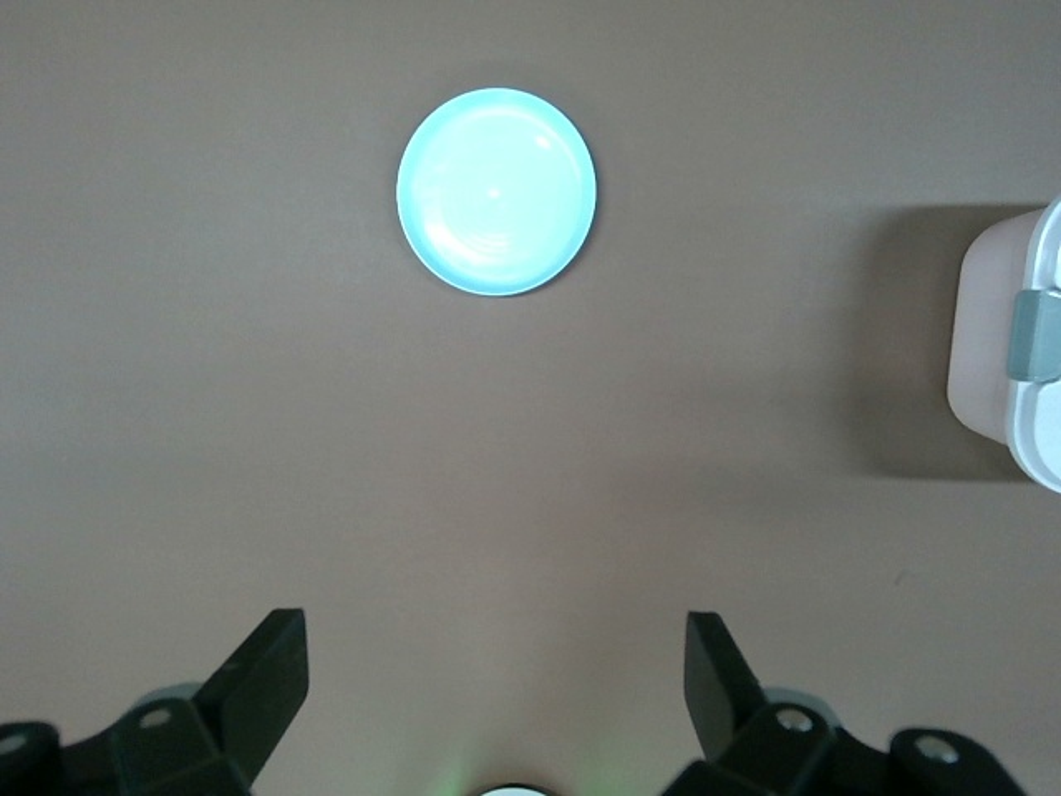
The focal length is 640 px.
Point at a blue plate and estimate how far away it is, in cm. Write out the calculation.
Position in the image: (494, 173)
Endpoints: (496, 88), (496, 294)
Apparent size = 294 − 88 = 206 px
Real size ≈ 18.4 cm
Distance = focal length × real size / apparent size = 640 × 18.4 / 206 = 57.2 cm
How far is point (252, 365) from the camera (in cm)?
65.2
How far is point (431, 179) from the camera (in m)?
0.602
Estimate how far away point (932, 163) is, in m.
0.577
